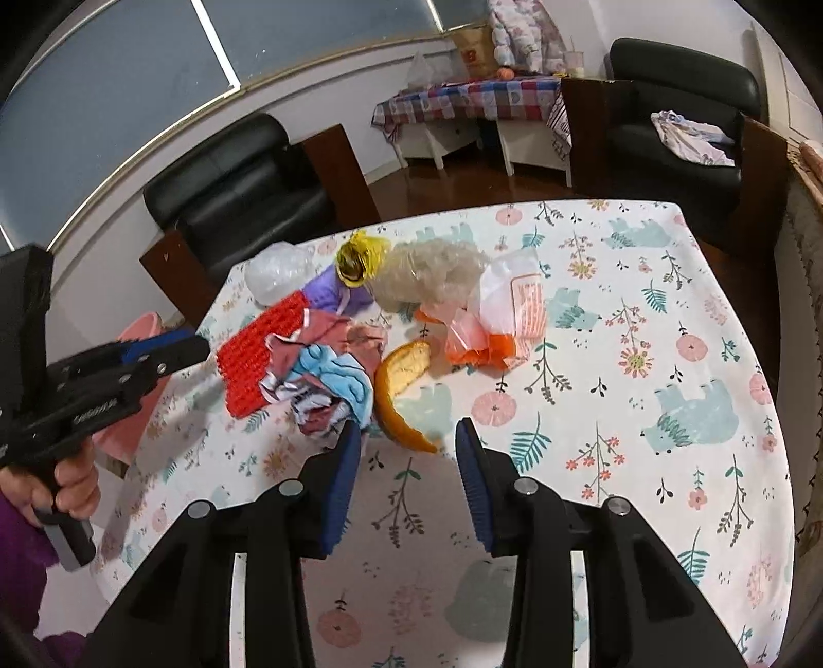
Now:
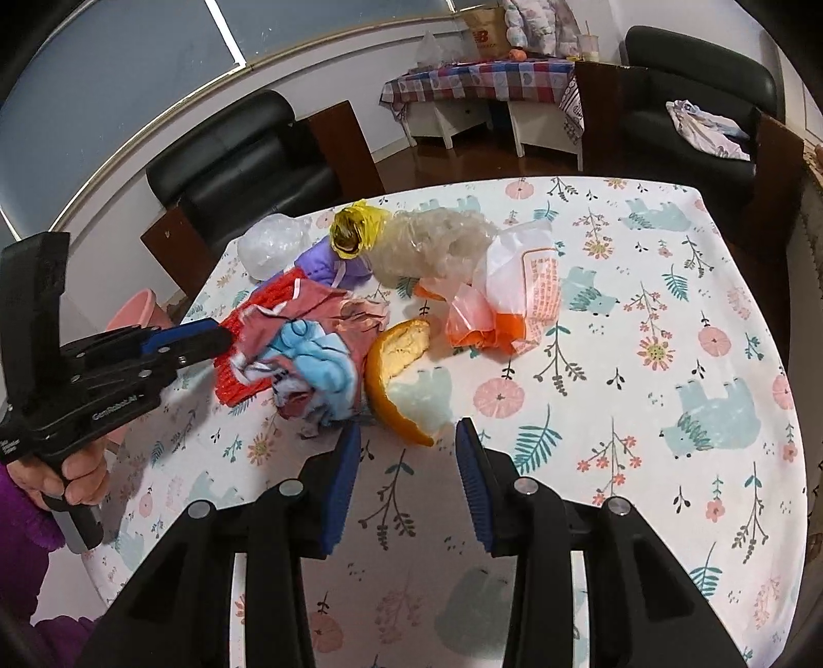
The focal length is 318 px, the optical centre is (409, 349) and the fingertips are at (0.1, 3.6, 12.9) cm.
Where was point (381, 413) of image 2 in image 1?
[388, 426]
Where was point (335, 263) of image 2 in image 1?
[340, 290]
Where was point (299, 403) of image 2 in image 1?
[321, 418]
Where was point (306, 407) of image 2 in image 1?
[329, 421]
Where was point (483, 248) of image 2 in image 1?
[476, 276]
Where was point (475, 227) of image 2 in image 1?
[468, 258]
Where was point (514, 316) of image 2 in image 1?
[505, 336]
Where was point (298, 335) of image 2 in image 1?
[314, 358]
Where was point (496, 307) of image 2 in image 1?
[489, 328]
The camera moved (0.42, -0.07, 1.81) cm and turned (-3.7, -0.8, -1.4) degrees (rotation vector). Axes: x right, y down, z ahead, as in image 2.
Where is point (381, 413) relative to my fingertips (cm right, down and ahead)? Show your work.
Same point in image 1: (388, 426)
Lens distortion: too large to triangulate
Depth by eye ≈ 13.6 cm
Right of the camera = (x - centre x) · depth / focal length = (381 - 409) · 13.6 / 318 = -1.2 cm
Down from the camera = (y - centre y) · depth / focal length = (413 - 349) · 13.6 / 318 = 2.7 cm
From the fingertips = (right, down, depth) - fingertips = (-1.2, 2.7, 13.6) - (0.1, 3.6, 12.9) = (-1.3, -0.9, 0.7) cm
Between the fingers? maybe
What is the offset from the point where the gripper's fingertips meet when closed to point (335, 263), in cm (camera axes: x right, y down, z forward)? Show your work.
Same point in image 1: (340, 290)
Lens distortion: too large to triangulate
Depth by eye ≈ 20.4 cm
Right of the camera ≈ -5.0 cm
Down from the camera ≈ -5.8 cm
From the fingertips = (right, down, depth) - fingertips = (-5.0, -5.8, 20.4) - (0.1, 3.6, 12.9) = (-5.1, -9.4, 7.5) cm
Between the fingers? no
